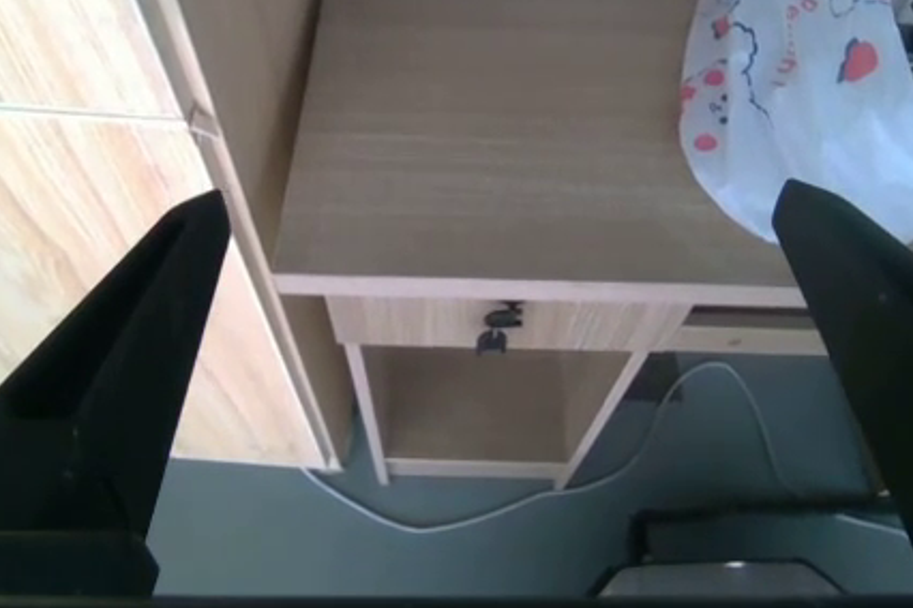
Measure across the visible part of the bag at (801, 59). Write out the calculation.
Real span ≈ 14.8 cm
Endpoints: (683, 106), (894, 23)
Span in the image = √((894 − 683)² + (106 − 23)²) = 227 px
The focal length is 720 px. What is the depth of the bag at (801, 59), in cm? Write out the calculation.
Distance = focal length × real span ÷ span in the image = 720 × 14.8 ÷ 227 = 46.9 cm
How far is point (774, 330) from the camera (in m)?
0.580
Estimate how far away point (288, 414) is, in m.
0.857
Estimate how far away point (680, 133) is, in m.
0.535
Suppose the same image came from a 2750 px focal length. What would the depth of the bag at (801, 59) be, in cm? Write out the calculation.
Distance = focal length × real span ÷ span in the image = 2750 × 14.8 ÷ 227 = 179.3 cm
